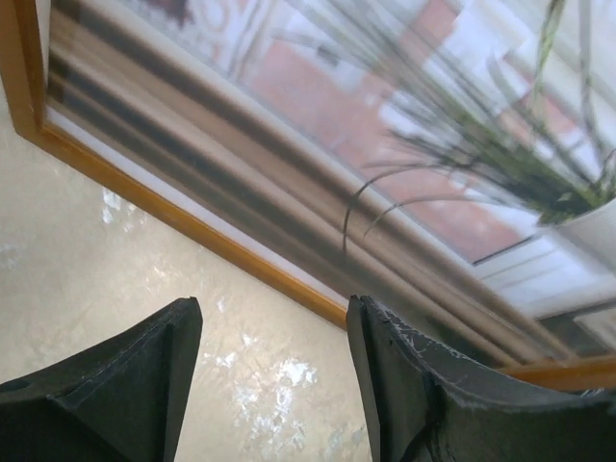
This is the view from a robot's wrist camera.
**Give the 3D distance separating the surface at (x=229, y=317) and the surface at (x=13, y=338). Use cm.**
17 cm

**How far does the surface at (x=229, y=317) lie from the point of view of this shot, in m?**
0.35 m

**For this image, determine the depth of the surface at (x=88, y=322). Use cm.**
33 cm

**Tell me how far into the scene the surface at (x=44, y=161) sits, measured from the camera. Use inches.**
12 in

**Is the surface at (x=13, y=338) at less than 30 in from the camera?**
yes

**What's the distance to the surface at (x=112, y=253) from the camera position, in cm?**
33 cm

